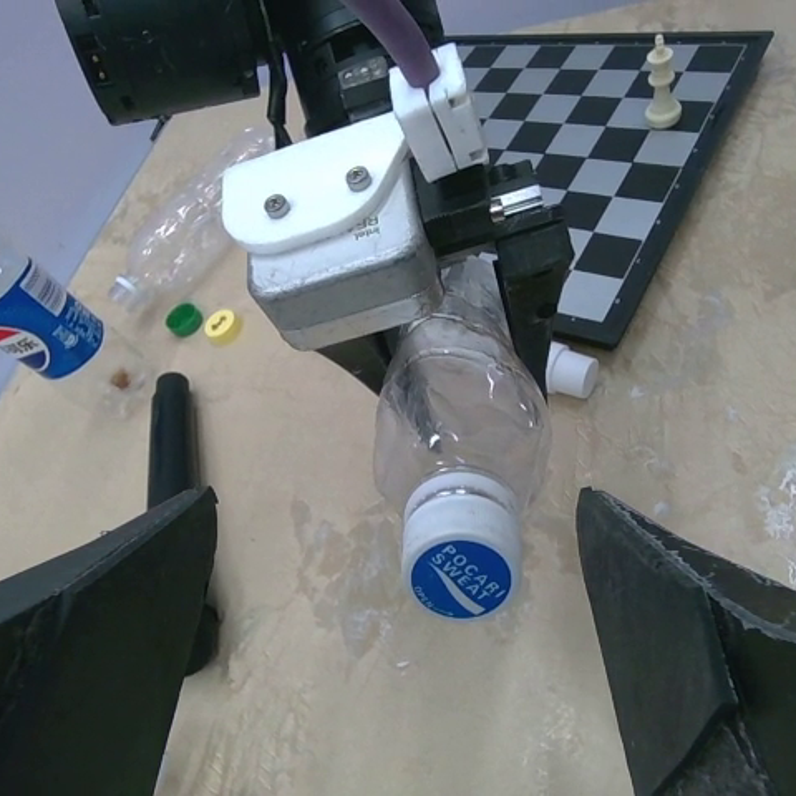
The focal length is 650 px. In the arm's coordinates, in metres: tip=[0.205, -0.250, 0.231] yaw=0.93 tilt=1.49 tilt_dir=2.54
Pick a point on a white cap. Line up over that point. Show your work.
White cap: at (461, 554)
Going straight down, the gripper lands at: (414, 532)
Offset right in the picture ~ 0.011 m
Offset up in the picture ~ -0.007 m
Picture right, in the arm's axes = (cos(yaw), sin(yaw)) = (cos(0.93), sin(0.93)) = (0.598, 0.802)
Picture up, in the arm's axes = (-sin(yaw), cos(yaw)) = (-0.802, 0.598)
Move = offset right * picture right + offset up * picture up = 0.011 * (0.598, 0.802) + (-0.007) * (-0.802, 0.598) = (0.012, 0.005) m
New position = tip + move = (0.205, -0.250) + (0.012, 0.005) = (0.217, -0.245) m
Length of the move = sqrt(0.012**2 + 0.005**2) = 0.013 m
Already lined up (within 0.02 m)? 0.013 < 0.02, so yes
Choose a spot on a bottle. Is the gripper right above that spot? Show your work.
Bottle: at (461, 418)
Going straight down, the gripper lands at: (414, 532)
Offset right in the picture ~ 0.011 m
Offset up in the picture ~ 0.037 m
Picture right, in the arm's axes = (cos(yaw), sin(yaw)) = (cos(0.93), sin(0.93)) = (0.598, 0.802)
Picture up, in the arm's axes = (-sin(yaw), cos(yaw)) = (-0.802, 0.598)
Move = offset right * picture right + offset up * picture up = 0.011 * (0.598, 0.802) + 0.037 * (-0.802, 0.598) = (-0.023, 0.031) m
New position = tip + move = (0.205, -0.250) + (-0.023, 0.031) = (0.182, -0.219) m
Length of the move = sqrt((-0.023)**2 + 0.031**2) = 0.039 m
Lined up (within 0.02 m)? 0.039 >= 0.02, so no
